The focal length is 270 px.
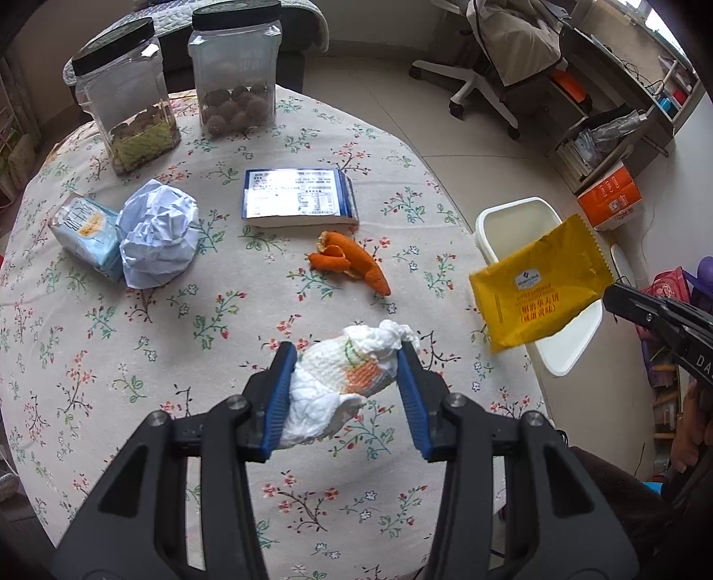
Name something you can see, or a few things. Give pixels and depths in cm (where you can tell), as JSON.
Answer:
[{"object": "small light blue packet", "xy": [85, 232]}, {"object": "floral cloth", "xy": [134, 357], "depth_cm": 16.5}, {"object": "printed label", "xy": [299, 199], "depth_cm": 22.9}]

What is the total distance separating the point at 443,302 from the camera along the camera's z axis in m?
0.24

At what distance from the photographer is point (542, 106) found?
3.725ft

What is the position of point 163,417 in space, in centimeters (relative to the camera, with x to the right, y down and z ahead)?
(-5.6, 4.3, 6.4)

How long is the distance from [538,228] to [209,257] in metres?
0.48

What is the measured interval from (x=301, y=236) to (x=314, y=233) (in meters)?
0.01

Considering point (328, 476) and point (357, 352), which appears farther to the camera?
point (328, 476)

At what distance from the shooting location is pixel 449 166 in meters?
0.74

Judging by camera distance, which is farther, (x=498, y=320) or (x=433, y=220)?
(x=433, y=220)

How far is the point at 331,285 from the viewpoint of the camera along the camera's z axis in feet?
0.73

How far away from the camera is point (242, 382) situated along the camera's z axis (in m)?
0.18

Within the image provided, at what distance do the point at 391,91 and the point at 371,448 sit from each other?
112.2 cm

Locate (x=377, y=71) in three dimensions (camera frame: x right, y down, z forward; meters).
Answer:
(0.144, -0.923, 0.946)

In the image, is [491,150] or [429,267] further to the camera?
[491,150]

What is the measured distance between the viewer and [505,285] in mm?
190

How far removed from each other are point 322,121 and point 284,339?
0.896ft

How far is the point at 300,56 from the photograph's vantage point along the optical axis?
45.3 centimetres

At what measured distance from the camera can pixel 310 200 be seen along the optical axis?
0.23 metres
